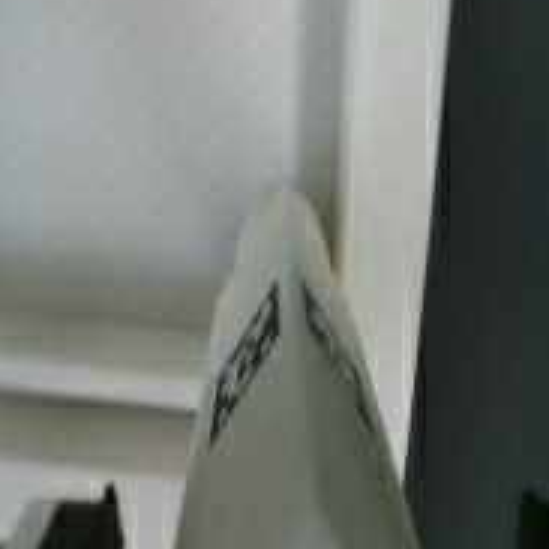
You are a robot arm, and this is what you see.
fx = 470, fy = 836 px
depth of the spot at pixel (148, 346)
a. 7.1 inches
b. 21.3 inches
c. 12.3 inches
a
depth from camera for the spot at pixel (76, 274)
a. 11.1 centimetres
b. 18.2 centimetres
b
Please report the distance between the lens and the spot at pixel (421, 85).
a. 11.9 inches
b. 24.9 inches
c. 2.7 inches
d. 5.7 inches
d
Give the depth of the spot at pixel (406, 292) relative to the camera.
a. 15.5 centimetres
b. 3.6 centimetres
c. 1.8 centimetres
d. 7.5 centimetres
a
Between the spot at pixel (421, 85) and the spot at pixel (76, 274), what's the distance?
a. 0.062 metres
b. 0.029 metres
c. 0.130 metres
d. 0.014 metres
c
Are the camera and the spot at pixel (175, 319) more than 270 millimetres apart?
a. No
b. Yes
a
